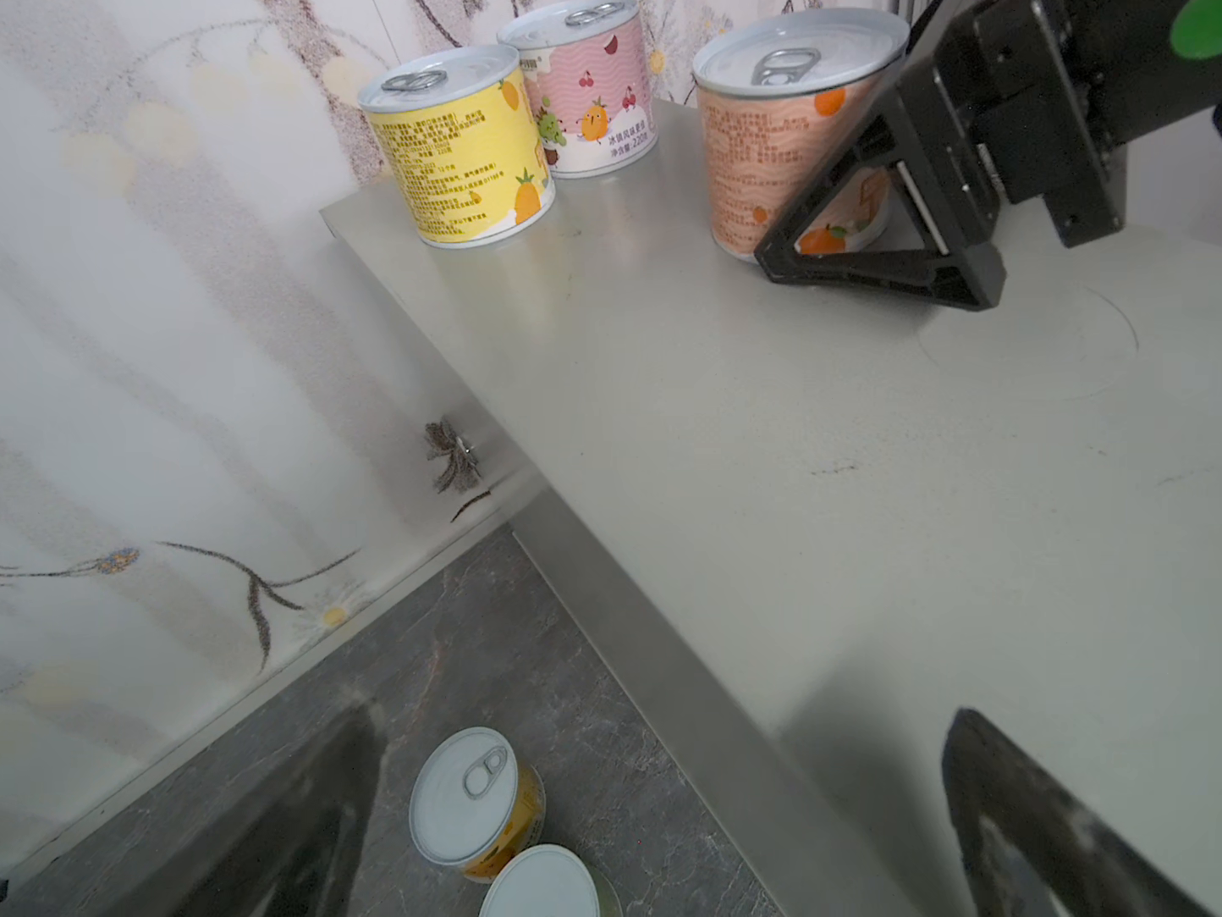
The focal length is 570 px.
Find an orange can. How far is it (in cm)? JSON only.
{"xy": [789, 75], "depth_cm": 18.6}
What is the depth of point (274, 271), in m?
0.42
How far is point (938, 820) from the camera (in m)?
0.10
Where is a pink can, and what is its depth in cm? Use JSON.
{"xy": [580, 40], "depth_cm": 26.7}
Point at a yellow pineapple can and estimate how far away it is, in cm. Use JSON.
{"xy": [456, 131], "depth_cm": 24.2}
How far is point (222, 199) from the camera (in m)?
0.39
